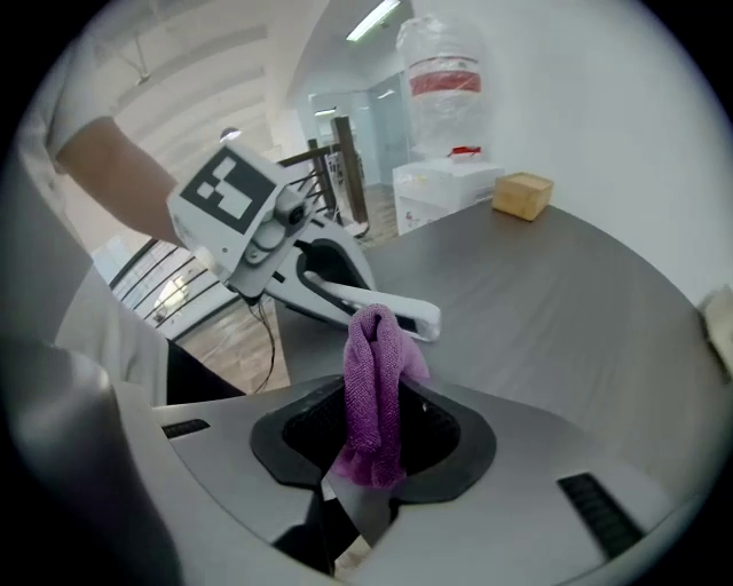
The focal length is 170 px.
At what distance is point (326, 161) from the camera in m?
1.416

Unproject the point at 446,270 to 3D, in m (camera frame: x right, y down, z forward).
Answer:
(0.111, -0.028, 0.249)

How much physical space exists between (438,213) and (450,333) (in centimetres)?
42.3

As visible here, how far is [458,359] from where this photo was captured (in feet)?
0.513

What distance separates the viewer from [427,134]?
1.272 ft

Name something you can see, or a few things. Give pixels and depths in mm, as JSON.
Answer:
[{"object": "purple cloth", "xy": [384, 315], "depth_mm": 100}]

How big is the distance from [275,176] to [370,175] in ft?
13.913

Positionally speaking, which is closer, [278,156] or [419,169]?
[419,169]

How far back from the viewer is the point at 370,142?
3079 mm

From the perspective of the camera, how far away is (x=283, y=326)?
9.12 inches

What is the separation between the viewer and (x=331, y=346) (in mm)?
197

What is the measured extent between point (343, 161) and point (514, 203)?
165.6 cm

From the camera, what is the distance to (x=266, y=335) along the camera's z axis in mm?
1272

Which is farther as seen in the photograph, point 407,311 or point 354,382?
point 407,311

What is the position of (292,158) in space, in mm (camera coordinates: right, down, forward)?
(-701, -1146, 1218)

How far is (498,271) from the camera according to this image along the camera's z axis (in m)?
0.227

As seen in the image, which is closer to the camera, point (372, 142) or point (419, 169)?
point (419, 169)

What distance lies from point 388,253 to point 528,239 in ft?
0.936
